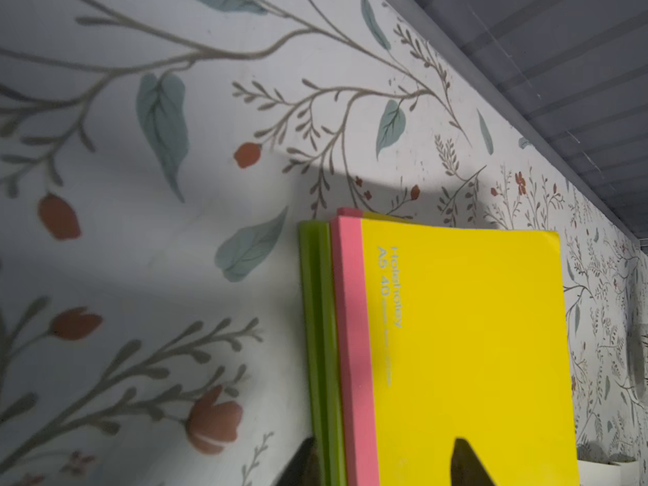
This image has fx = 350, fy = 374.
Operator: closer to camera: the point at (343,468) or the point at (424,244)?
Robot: Between the point at (343,468) and the point at (424,244), the one that comes first in depth is the point at (343,468).
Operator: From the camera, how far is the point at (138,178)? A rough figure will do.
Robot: The point at (138,178) appears at a camera distance of 10 cm.
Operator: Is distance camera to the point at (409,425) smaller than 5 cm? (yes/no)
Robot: no
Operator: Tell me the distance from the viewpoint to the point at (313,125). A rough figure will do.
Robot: The camera sees the point at (313,125) at a depth of 14 cm.
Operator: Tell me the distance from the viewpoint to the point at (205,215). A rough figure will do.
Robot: Looking through the camera, the point at (205,215) is about 11 cm away.
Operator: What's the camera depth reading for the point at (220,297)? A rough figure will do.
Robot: Along the camera's viewing axis, the point at (220,297) is 11 cm out.
